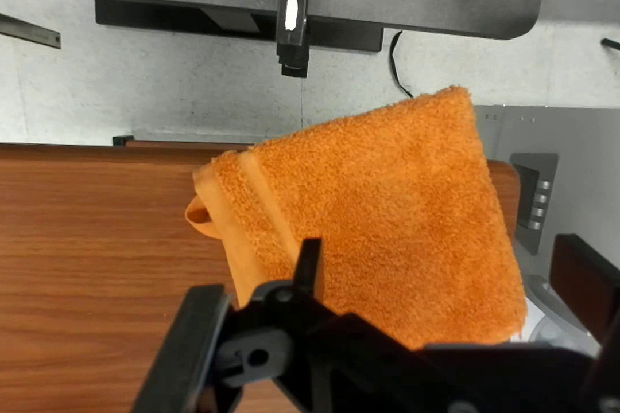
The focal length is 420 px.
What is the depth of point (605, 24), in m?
1.024
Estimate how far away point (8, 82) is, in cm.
88.6
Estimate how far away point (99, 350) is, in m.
0.296
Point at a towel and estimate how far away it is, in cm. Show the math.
Location: (372, 182)
Endpoints: (234, 281), (500, 208)
Size in the image = sqrt((500 - 234)**2 + (281 - 208)**2) = 276 px
True size ~ 17.3 cm
Distance from the camera = focal length * true size / size in the image = 420 * 17.3 / 276 = 26.3 cm
